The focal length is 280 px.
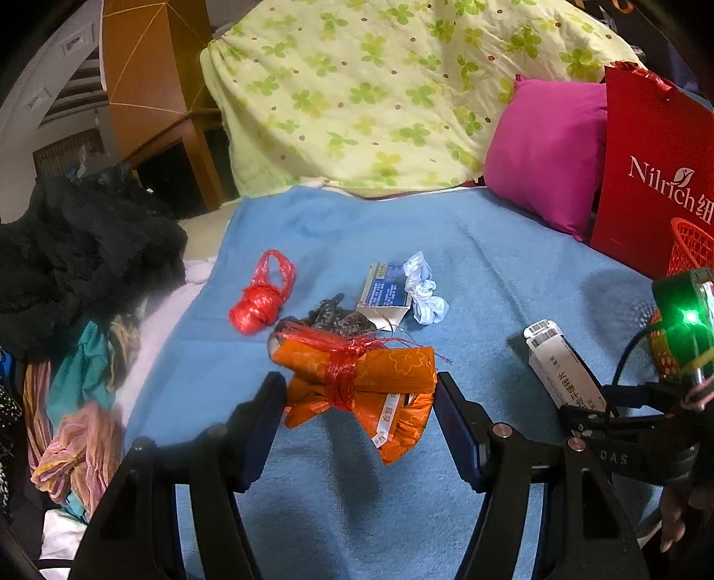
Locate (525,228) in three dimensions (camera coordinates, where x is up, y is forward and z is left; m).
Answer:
(0.146, 0.429, -0.318)

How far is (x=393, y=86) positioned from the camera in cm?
71.7

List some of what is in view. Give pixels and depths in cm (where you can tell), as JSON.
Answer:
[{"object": "knotted red plastic bag", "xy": [261, 299], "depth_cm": 33.6}, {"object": "red paper bag", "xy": [656, 170]}, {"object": "blue-white packet", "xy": [384, 290], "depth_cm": 30.9}, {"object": "green floral quilt", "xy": [379, 89], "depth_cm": 72.7}, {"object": "blue blanket", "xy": [491, 250], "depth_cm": 38.0}, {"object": "magenta pillow", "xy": [545, 156], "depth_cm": 36.6}]

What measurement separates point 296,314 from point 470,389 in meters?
0.241

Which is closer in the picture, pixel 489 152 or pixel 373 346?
pixel 373 346

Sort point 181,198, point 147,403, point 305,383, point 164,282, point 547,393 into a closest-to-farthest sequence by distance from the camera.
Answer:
point 305,383 → point 547,393 → point 147,403 → point 164,282 → point 181,198

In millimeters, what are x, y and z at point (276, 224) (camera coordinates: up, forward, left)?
(187, 589, 183)

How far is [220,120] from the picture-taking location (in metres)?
0.782

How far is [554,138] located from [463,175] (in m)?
0.429

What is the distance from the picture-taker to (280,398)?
0.347 feet

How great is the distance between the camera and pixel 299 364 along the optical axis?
0.112 metres

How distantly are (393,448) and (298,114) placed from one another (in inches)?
38.75

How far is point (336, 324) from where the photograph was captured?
0.900ft

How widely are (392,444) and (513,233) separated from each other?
1.476 ft

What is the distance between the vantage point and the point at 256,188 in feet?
3.108

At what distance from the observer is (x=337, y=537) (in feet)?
0.485

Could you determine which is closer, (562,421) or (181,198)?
(562,421)

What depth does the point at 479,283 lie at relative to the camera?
1.083ft
